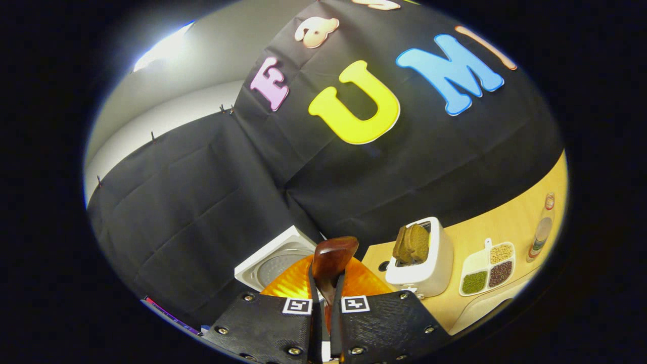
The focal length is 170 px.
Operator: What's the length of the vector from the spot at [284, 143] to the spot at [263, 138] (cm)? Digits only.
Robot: 13.9
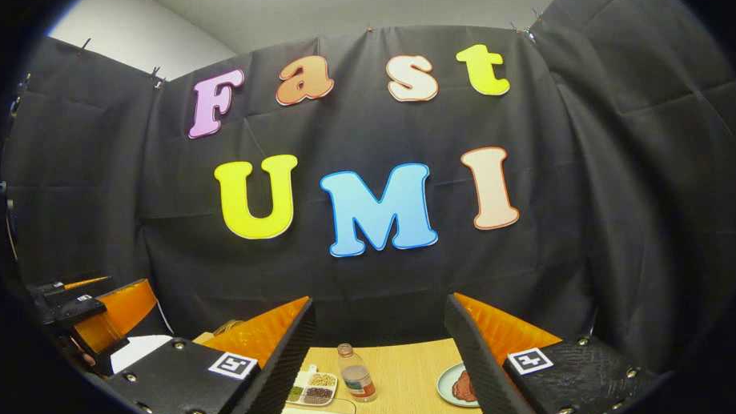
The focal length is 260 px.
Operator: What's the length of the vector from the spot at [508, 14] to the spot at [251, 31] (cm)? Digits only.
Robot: 205.4
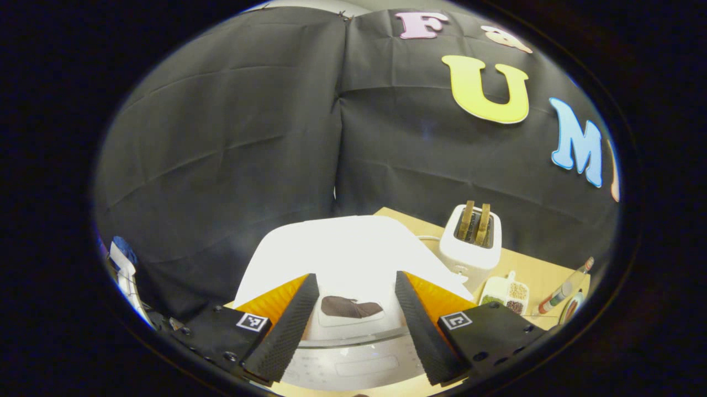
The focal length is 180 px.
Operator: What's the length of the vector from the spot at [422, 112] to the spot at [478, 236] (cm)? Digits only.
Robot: 52.7
